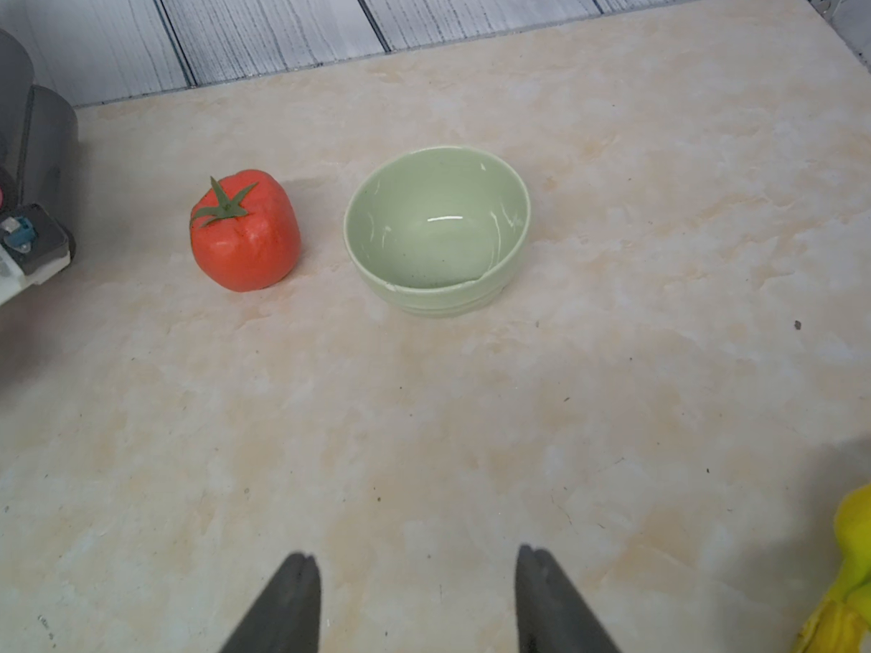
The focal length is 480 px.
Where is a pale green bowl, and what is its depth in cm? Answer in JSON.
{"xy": [435, 225], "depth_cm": 34.2}
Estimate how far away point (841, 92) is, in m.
0.374
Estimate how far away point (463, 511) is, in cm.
25.6
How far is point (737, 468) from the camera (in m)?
0.246
